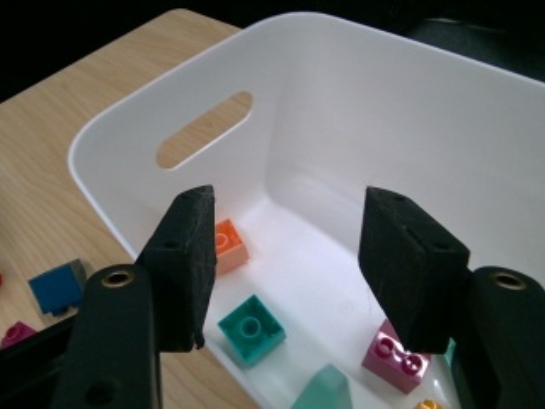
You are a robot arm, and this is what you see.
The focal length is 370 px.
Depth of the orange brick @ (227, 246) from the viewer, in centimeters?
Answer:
~27.6 cm
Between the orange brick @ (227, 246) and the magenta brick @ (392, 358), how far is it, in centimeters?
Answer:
~13.3 cm
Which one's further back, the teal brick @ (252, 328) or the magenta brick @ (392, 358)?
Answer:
The teal brick
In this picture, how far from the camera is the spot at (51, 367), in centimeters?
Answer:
~6.2 cm
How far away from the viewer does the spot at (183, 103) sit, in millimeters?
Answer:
~223 mm
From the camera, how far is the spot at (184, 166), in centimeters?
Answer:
~24.9 cm
